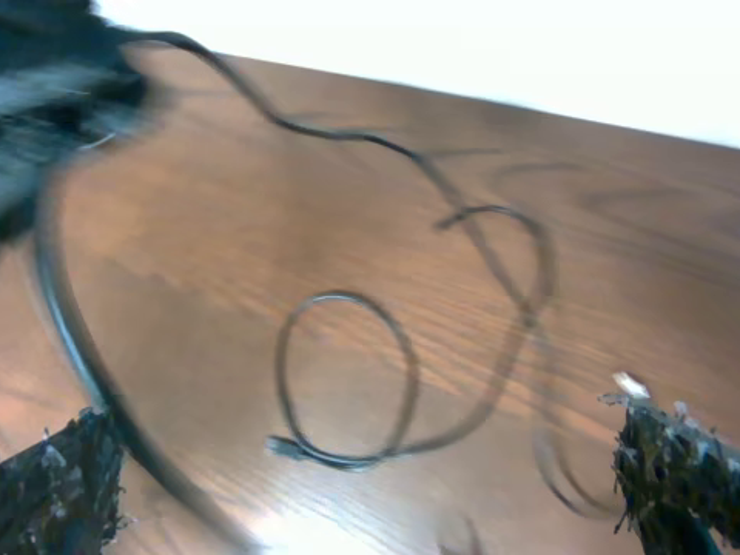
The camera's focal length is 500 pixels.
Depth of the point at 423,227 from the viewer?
Somewhere near 573 millimeters.

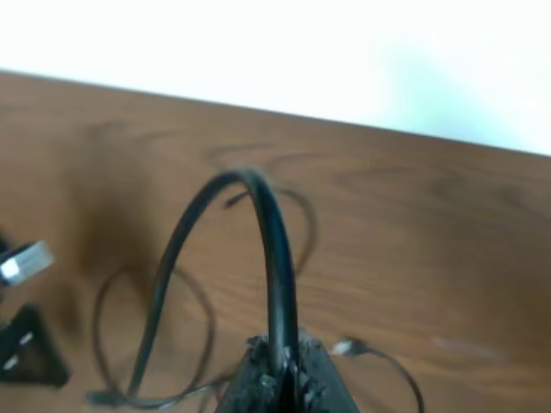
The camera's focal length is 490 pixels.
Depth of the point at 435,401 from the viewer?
Somewhere near 542 millimeters.

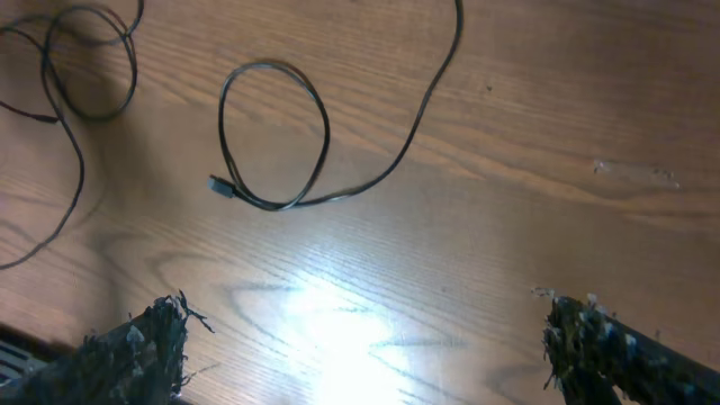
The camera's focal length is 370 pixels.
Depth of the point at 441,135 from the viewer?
Somewhere near 403 millimeters.

